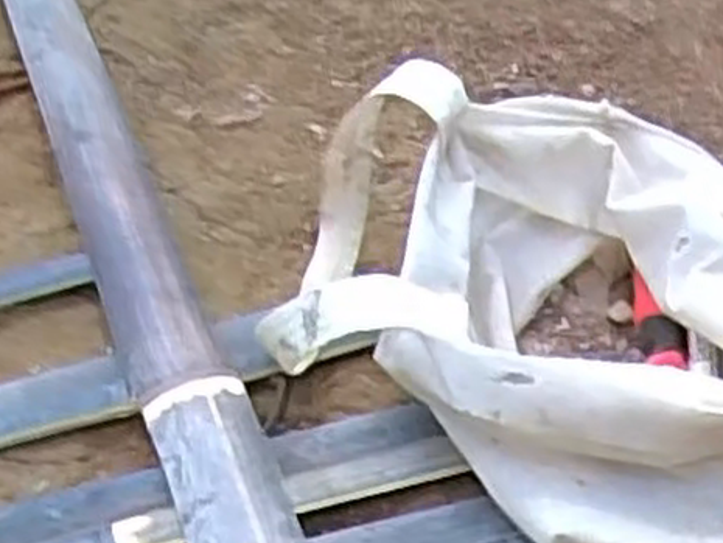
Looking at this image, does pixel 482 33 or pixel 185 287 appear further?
pixel 482 33

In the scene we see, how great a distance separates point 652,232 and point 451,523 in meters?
0.176

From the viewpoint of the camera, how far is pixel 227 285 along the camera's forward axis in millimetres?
711

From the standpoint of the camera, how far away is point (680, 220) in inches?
22.74

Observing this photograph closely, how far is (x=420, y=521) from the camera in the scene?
557mm

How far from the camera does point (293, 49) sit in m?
0.910

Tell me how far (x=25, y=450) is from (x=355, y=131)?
23.7 centimetres

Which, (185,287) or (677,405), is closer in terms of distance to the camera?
(677,405)

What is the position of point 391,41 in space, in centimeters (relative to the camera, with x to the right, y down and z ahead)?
(2.3, -17.5, 91.5)

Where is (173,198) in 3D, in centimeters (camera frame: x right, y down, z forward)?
(-12.0, -4.7, 78.3)

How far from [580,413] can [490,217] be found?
172 millimetres

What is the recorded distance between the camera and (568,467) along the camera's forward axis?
1.780ft

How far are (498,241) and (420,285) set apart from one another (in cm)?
11.5

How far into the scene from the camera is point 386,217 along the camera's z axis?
746mm

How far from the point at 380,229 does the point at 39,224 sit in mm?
215

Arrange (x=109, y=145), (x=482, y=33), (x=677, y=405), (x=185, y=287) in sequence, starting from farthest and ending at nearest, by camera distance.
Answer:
1. (x=482, y=33)
2. (x=109, y=145)
3. (x=185, y=287)
4. (x=677, y=405)

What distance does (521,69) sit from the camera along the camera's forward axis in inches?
34.28

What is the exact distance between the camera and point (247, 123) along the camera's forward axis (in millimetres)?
842

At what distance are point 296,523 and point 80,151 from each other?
12.96 inches

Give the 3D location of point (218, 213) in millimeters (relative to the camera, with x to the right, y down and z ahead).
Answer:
(-89, -36, 765)

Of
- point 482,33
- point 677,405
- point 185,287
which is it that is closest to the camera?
point 677,405

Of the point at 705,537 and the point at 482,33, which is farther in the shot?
the point at 482,33

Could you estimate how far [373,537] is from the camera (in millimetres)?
555
